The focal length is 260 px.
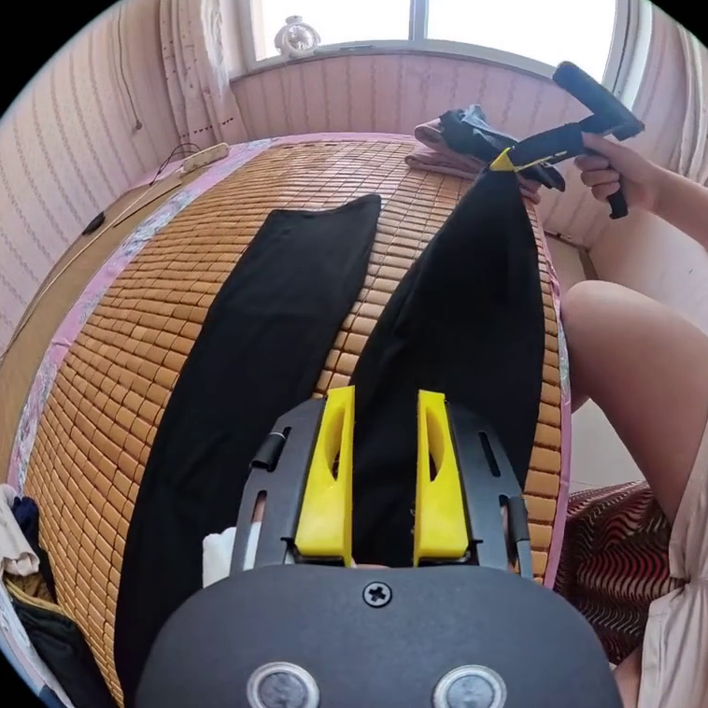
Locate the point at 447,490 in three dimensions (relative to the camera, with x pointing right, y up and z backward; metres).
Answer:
(0.027, -0.040, -0.068)

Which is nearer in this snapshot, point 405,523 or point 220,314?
point 405,523

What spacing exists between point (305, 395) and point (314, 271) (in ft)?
0.575

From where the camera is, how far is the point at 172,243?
0.470 metres

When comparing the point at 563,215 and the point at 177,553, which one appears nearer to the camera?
the point at 177,553

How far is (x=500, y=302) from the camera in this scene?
0.273 meters

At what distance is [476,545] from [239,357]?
0.288m

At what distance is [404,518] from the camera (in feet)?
0.591

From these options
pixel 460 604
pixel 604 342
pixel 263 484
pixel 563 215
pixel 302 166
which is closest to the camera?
pixel 460 604

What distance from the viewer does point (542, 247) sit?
0.357 meters

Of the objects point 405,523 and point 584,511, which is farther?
point 584,511

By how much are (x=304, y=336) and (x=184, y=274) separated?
0.286 metres

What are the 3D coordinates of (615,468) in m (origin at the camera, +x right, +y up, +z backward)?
(0.929, -0.382, -0.573)

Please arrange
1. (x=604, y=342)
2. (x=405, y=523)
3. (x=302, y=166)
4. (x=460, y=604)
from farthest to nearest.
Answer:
(x=302, y=166) > (x=604, y=342) > (x=405, y=523) > (x=460, y=604)

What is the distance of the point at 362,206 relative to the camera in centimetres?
41.8

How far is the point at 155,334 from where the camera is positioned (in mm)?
330

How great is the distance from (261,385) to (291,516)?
21.5 cm

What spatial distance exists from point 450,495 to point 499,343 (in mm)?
230

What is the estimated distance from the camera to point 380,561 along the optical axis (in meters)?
0.166

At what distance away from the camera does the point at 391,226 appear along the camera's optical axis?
38.8 centimetres

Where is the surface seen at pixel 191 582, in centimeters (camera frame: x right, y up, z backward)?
(-16.7, -20.7, -16.5)

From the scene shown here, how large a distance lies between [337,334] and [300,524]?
23.3 centimetres

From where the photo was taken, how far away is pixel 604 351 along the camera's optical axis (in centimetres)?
23.8
